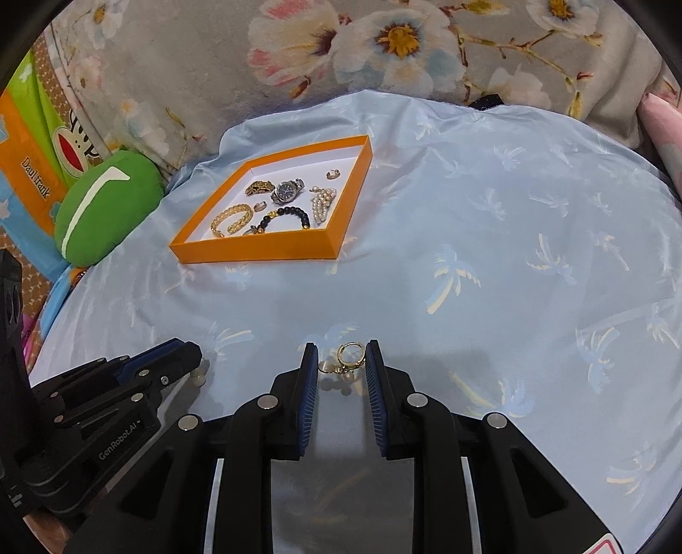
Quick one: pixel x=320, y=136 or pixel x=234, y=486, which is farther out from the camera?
pixel x=320, y=136
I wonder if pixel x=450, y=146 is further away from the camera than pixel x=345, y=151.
No.
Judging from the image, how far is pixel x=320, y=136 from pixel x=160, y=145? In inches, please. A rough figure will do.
17
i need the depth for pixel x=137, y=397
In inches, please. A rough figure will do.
3
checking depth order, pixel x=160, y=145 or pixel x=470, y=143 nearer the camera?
pixel x=470, y=143
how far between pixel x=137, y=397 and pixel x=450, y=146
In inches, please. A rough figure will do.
15
